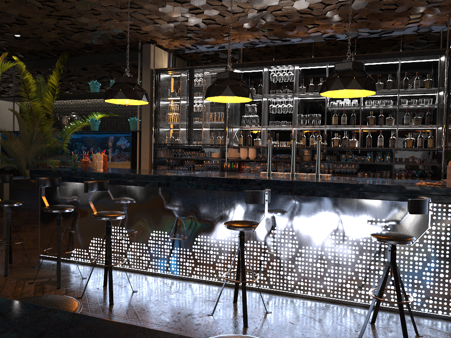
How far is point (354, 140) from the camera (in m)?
6.583
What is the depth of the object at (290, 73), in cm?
693.8
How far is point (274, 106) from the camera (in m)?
7.179
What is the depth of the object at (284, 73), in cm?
697.6
